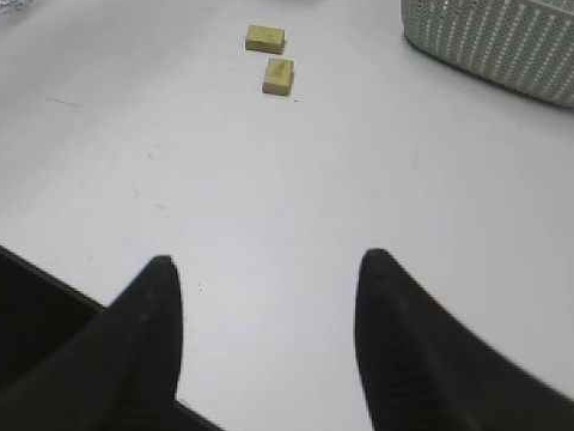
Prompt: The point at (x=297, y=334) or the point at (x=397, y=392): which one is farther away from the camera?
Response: the point at (x=297, y=334)

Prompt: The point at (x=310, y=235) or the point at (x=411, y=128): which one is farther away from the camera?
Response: the point at (x=411, y=128)

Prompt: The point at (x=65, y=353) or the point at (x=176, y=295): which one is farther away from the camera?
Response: the point at (x=176, y=295)

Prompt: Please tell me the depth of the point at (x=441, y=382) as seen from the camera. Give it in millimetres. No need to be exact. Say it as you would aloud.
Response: seventy-eight millimetres

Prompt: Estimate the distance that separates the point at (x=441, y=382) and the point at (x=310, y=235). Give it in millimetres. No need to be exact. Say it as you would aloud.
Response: three hundred twenty-one millimetres

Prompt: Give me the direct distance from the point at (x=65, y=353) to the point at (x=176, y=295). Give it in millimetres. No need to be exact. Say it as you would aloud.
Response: twenty-nine millimetres

